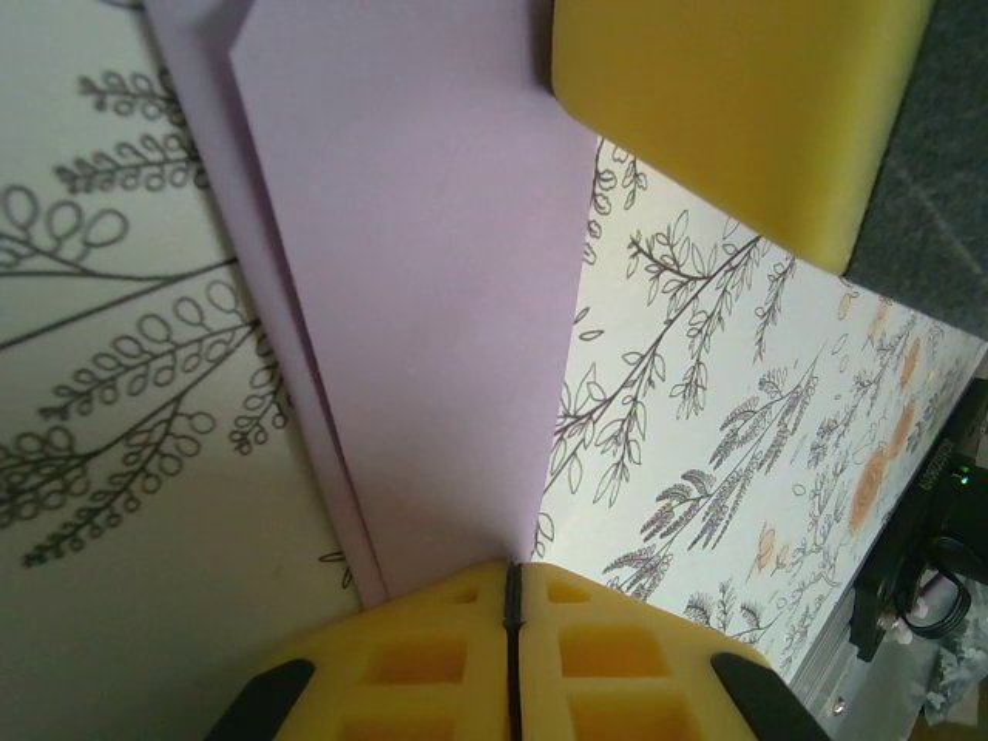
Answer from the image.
Aligning the claw with the lilac paper at (x=426, y=170) in the tool frame takes 0.010 metres to the left and 0.063 metres up.
